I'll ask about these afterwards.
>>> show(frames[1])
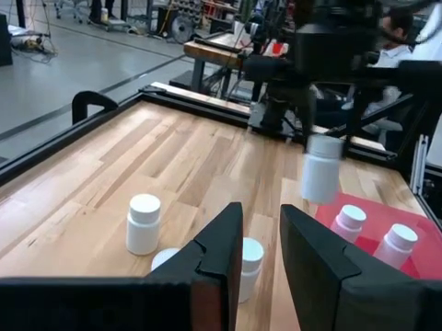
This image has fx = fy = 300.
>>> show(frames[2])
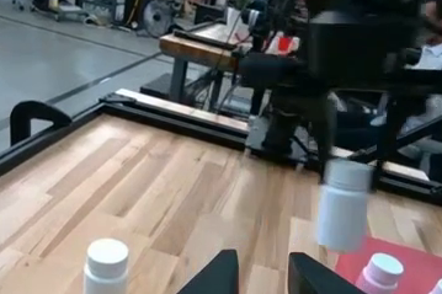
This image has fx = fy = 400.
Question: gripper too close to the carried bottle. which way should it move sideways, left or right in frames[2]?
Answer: Left

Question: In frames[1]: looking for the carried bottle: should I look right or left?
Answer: Right

